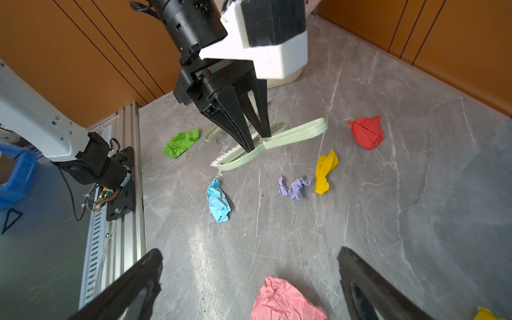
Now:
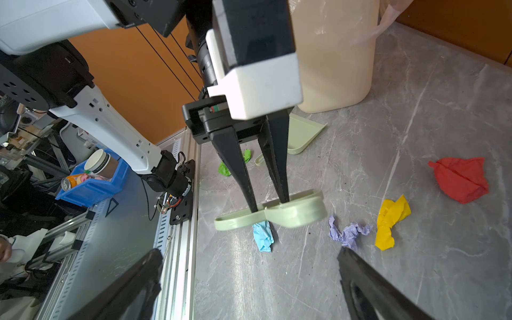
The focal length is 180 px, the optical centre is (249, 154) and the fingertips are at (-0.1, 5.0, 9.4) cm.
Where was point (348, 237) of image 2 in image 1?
[295, 189]
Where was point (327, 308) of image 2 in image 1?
[282, 253]
